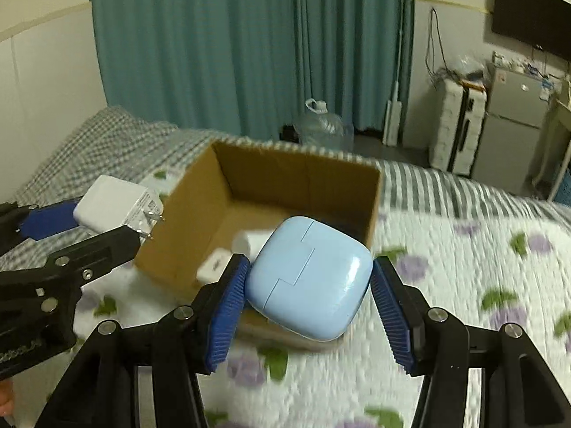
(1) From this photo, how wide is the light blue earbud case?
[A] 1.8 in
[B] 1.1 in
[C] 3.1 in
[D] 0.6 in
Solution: [A] 1.8 in
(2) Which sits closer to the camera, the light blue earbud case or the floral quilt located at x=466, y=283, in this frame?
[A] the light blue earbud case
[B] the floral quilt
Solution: [A] the light blue earbud case
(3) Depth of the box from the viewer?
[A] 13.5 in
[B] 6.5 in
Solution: [A] 13.5 in
